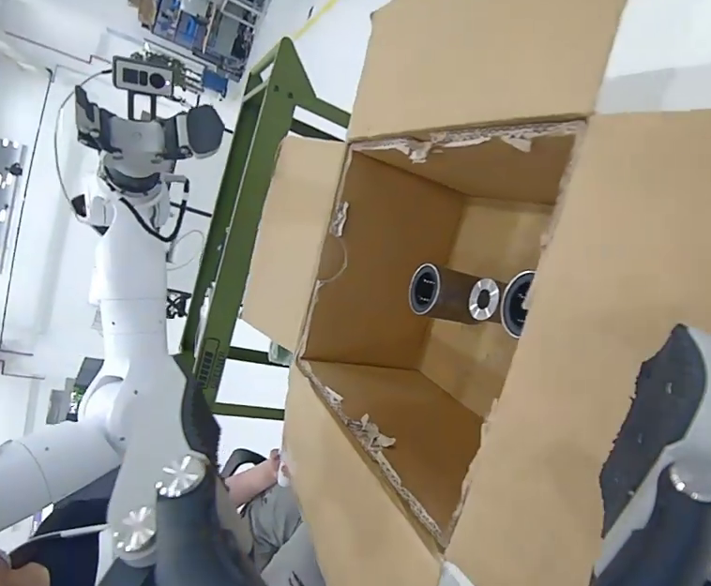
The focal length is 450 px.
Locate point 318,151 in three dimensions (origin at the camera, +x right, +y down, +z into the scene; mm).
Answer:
(-42, -148, 495)

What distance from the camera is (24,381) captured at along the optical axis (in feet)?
19.539

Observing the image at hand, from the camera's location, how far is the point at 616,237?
0.165 m

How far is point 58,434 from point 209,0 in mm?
6064

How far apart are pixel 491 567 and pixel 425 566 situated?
0.169 feet

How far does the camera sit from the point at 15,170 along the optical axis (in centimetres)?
645.1

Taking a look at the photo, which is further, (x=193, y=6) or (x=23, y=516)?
(x=193, y=6)

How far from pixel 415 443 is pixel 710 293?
25.4 centimetres

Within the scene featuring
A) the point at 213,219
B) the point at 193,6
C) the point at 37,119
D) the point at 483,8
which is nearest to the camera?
the point at 483,8

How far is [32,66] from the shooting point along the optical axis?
6448 millimetres

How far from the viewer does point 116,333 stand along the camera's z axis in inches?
25.52

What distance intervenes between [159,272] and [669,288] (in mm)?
652

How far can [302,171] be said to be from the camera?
51.2 centimetres

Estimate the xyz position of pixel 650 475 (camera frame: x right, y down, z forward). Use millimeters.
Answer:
(50, 32, 67)

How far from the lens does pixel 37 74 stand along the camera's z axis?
21.148 feet

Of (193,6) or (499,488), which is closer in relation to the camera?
(499,488)

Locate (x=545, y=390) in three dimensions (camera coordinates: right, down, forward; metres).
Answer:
(0.081, 0.043, 0.185)

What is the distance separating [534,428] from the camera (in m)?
0.187

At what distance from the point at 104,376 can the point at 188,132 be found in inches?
13.83

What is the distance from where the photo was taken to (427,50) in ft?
1.092

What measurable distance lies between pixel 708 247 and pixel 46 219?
24.274ft

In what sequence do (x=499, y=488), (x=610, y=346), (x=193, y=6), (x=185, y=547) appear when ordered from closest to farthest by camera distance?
(x=185, y=547) < (x=610, y=346) < (x=499, y=488) < (x=193, y=6)

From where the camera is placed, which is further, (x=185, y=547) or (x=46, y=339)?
(x=46, y=339)
